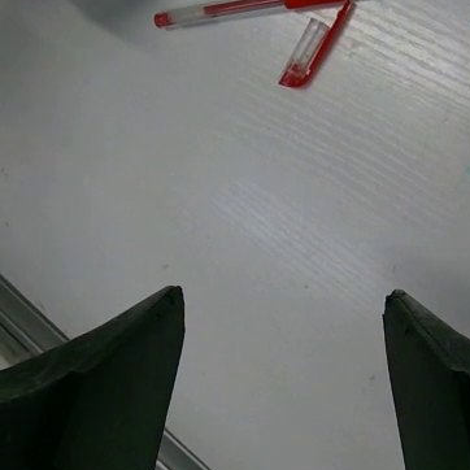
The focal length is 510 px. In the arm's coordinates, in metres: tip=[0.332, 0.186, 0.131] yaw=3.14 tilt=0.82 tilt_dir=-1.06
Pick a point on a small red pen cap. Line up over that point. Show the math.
Small red pen cap: pixel (318, 39)
Going straight down, the gripper lands at: (401, 236)
Error right in the picture ~ -0.043 m
Error up in the picture ~ 0.094 m
Picture right, in the arm's axes = (cos(yaw), sin(yaw)) = (cos(3.14), sin(3.14)) = (-1.000, 0.002)
Picture up, in the arm's axes = (-sin(yaw), cos(yaw)) = (-0.002, -1.000)
Move = error right * picture right + error up * picture up = -0.043 * (-1.000, 0.002) + 0.094 * (-0.002, -1.000) = (0.043, -0.094) m
Goal = tip + move = (0.332, 0.186) + (0.043, -0.094) = (0.375, 0.092) m
Length of the move = sqrt(0.043**2 + (-0.094)**2) = 0.103 m
Lined up already (within 0.02 m)? 0.103 >= 0.02, so no
